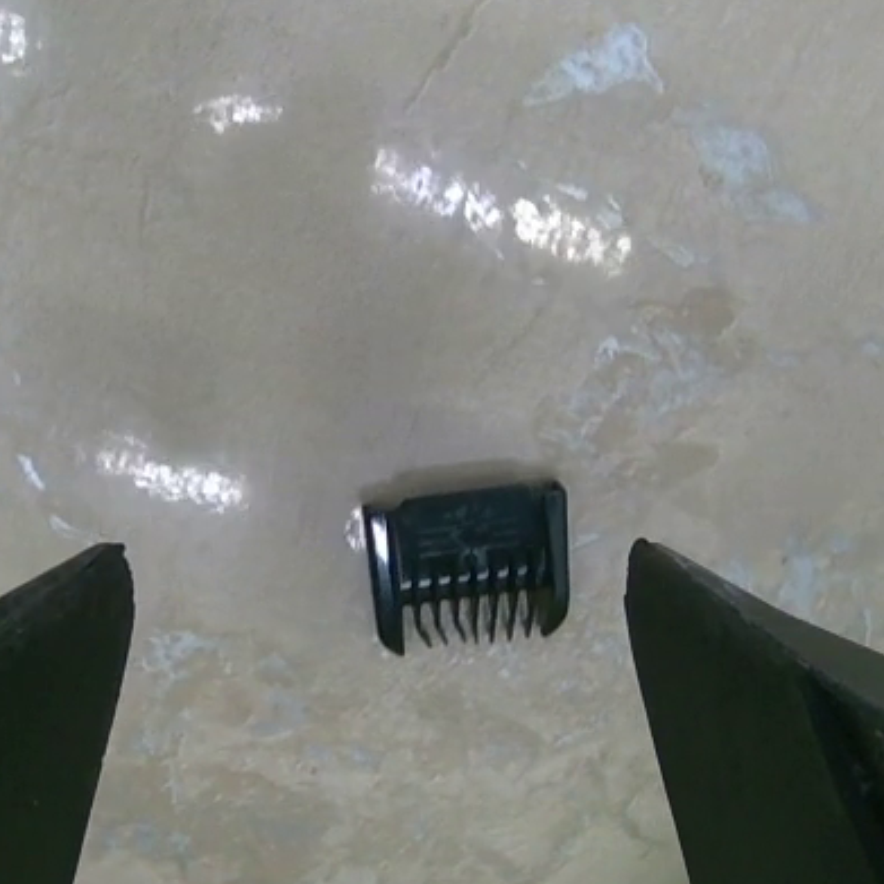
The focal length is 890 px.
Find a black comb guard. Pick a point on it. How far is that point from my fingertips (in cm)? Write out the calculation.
Where the fingertips would meet: at (378, 559), depth: about 14.9 cm
Black comb guard: at (471, 564), depth: about 21.5 cm
Forward = object depth - fingertip depth = 21.5 - 14.9 = 6.6 cm
Right of the fingertips: about 2.2 cm
Down from the fingertips: about 0.9 cm
Straight-line distance = sqrt(forward^2 + right^2 + down^2) = sqrt(6.6^2 + 2.2^2 + 0.9^2) = 7.0 cm
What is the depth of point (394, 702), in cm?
23.8
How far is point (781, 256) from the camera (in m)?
0.21
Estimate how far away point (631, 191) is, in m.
0.20
